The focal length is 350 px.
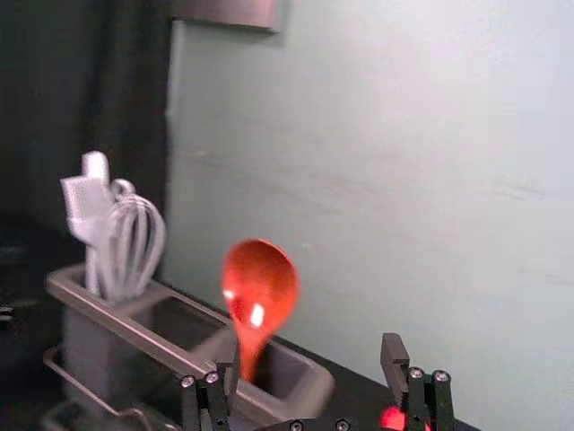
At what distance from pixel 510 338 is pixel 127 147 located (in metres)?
0.940

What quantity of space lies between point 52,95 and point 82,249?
32.4 centimetres

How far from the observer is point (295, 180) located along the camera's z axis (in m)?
0.806

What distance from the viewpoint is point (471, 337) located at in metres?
0.717

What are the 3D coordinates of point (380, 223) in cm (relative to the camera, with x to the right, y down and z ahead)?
(19.9, 1.5, 74.7)

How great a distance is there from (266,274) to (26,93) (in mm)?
706

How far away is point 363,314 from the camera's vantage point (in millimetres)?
802

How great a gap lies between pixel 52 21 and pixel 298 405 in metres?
0.807

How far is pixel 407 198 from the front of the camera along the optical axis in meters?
0.716

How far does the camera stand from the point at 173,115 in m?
0.901

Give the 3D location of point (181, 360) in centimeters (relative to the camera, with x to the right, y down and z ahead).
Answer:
(-6.9, 9.4, 23.0)

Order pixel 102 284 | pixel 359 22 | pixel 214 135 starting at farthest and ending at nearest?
pixel 214 135
pixel 359 22
pixel 102 284

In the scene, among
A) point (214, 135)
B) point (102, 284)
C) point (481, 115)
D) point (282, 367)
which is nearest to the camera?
point (282, 367)

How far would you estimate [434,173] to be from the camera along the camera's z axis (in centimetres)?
68.7

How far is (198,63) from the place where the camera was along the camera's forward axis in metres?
0.847

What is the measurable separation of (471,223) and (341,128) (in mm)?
318

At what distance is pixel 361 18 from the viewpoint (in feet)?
2.248

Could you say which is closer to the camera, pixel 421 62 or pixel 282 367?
pixel 282 367

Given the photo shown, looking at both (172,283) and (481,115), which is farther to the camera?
(172,283)

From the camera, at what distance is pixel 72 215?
264 millimetres

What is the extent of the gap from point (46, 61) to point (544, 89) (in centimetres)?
91.8

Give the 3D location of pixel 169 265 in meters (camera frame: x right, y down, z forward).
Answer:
(-0.334, 0.141, 1.013)
